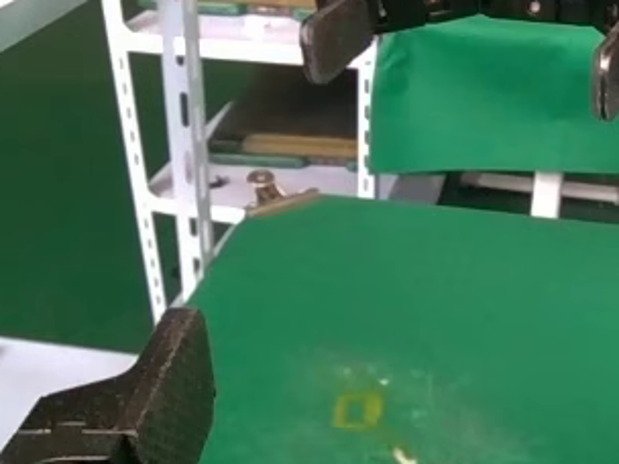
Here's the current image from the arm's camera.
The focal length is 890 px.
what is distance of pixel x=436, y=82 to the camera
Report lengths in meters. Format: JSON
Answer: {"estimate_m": 1.882}
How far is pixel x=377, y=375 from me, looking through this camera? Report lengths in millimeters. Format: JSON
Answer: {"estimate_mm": 619}
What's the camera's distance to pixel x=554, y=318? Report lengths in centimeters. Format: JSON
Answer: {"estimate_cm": 67.3}
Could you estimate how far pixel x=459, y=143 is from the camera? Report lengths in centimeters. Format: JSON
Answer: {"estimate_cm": 192.6}
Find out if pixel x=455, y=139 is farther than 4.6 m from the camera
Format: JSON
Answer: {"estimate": false}
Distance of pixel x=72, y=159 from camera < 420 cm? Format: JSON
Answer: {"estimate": true}
